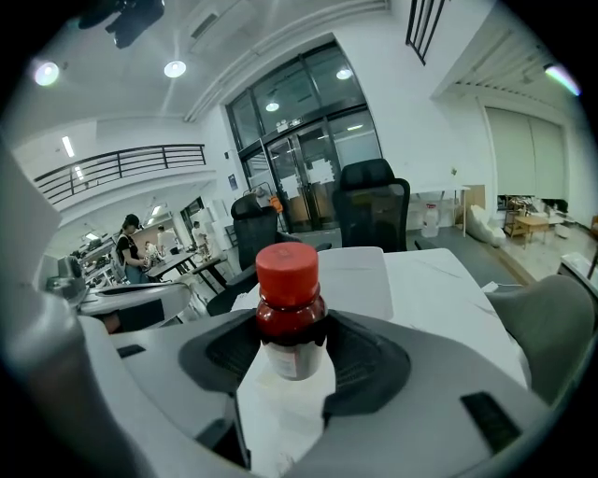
what is distance between point (336, 224) and point (270, 172)
In centimetres, please.

210 centimeters

Of point (321, 118) and point (169, 192), which lies nearer to the camera?

point (321, 118)

How far away does point (280, 130) sit from the point where this was shot (centimetres)?

272 centimeters

Please determine how far apart point (169, 192) and point (280, 130) are. In centimetres, please.

363 centimeters

